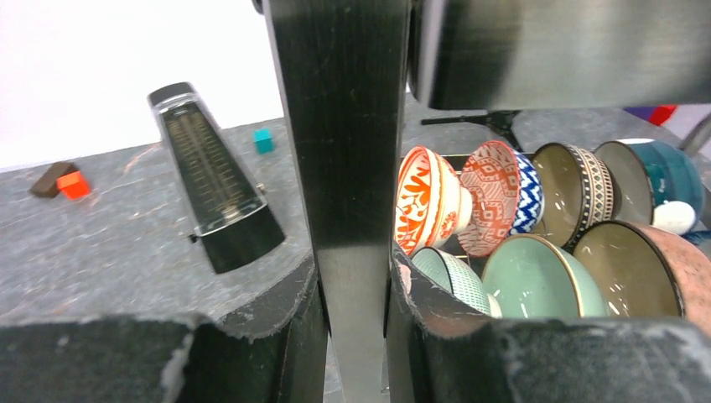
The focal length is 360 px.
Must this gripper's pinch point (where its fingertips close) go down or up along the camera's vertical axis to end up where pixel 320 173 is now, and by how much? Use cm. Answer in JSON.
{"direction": "up", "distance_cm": 2.5}

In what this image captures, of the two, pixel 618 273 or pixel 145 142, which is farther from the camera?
pixel 145 142

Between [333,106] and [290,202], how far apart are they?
43.3cm

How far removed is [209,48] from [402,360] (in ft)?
1.869

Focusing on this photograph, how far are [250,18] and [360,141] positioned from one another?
0.539 m

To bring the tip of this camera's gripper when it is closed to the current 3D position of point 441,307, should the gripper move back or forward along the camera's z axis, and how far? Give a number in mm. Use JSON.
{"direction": "back", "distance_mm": 68}

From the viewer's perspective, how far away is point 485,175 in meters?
0.333

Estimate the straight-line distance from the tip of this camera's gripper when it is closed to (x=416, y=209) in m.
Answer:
0.171

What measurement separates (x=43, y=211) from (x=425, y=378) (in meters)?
0.629

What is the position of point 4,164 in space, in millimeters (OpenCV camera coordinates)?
(-565, -60, 570)

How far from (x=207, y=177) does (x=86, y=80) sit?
1.069ft

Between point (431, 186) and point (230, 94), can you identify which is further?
point (230, 94)

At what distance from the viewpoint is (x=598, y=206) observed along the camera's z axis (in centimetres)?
29.8

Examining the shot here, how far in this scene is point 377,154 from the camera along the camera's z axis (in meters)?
0.070

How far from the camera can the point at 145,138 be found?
59.4cm

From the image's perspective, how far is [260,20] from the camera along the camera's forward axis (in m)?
0.524

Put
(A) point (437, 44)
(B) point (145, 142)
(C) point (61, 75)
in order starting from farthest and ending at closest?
(B) point (145, 142) → (C) point (61, 75) → (A) point (437, 44)

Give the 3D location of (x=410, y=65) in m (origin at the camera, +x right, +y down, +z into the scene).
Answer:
(0.008, -0.022, 0.058)

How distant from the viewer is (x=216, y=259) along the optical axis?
403 millimetres

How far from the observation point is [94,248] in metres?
0.451

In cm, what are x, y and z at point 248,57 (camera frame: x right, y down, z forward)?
(-17.4, -22.4, 55.7)

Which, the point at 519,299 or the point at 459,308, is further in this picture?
the point at 519,299

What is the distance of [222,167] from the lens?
35.7 centimetres

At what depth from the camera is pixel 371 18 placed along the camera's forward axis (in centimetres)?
5.3

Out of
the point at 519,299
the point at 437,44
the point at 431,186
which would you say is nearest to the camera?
the point at 437,44

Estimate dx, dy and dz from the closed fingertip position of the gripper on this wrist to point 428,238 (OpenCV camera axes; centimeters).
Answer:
(6.0, 1.2, 16.2)

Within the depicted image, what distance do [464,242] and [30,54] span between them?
0.595 metres
